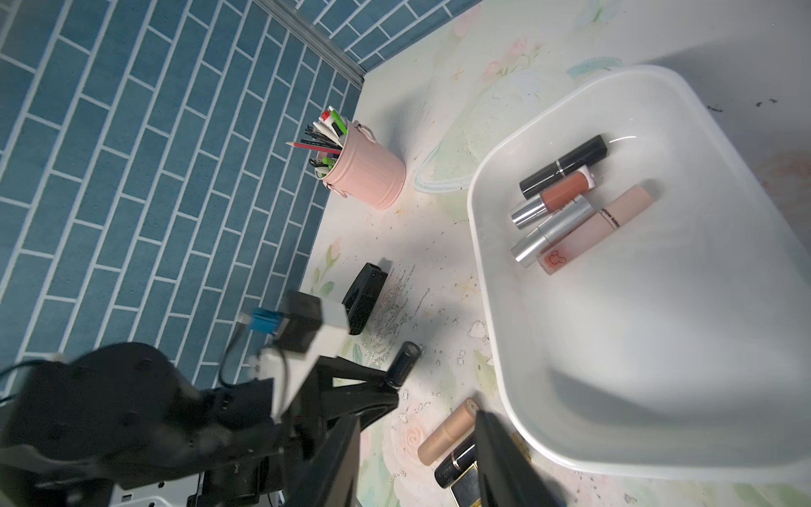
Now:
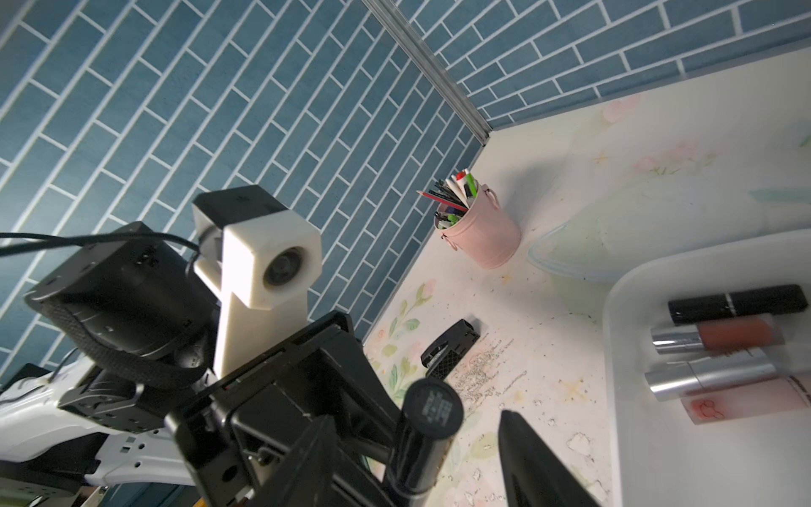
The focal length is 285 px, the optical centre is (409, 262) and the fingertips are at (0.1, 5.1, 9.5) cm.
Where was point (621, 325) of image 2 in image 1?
[486, 214]
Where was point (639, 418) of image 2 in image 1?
[512, 288]
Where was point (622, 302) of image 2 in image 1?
[483, 191]
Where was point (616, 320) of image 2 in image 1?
[480, 209]
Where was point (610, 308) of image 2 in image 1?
[473, 198]
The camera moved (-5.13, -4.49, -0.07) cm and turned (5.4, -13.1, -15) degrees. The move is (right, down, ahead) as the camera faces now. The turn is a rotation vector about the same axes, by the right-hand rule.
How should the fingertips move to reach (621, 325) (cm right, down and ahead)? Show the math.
Same point in image 1: (486, 214)
Lens distortion: small, but non-square pixels can throw off triangulation
Depth: about 26.6 cm
Right of the camera: about 19.8 cm
Down from the camera: about 5.5 cm
Offset = (right, down, depth) - fingertips = (19.8, 5.5, 26.6) - (0.1, 5.1, 9.5) = (19.7, 0.4, 17.1) cm
Between the fingers? no
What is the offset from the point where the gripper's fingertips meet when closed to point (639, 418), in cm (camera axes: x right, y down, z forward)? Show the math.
Same point in image 1: (512, 288)
Lens distortion: small
With the camera's turn undone = (512, 288) rotated by (-5.4, 13.1, 15) degrees = (580, 359)
Shift in x = 580 - 639 = -59 px
Pixels from centre = 580 - 409 = 171 px
Depth = (focal length * move right - pixels from centre * move ahead) / shift = (285 * (-5.13) - 171 * (-0.07)) / (-59) = (-1462.05 - (-11.97)) / (-59) = -1450.08 / (-59) = 24.6 cm
Right of the camera: about 19.9 cm
Down from the camera: about 12.6 cm
Offset = (right, down, depth) - fingertips = (19.9, 12.6, 24.6) - (0.1, 5.1, 9.5) = (19.8, 7.5, 15.1) cm
Between the fingers? no
